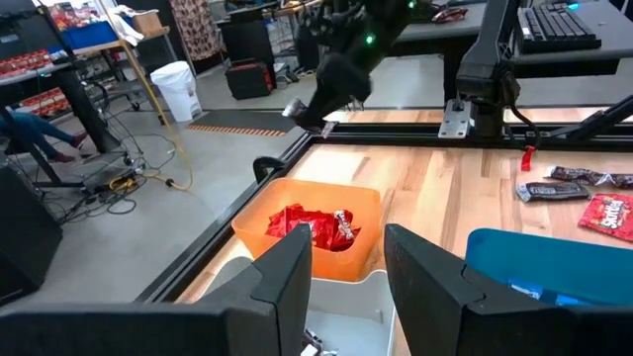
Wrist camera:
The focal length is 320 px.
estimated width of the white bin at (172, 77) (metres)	0.41
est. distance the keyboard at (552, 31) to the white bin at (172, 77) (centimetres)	373
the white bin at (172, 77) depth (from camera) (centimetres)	365
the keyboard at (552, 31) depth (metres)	0.81
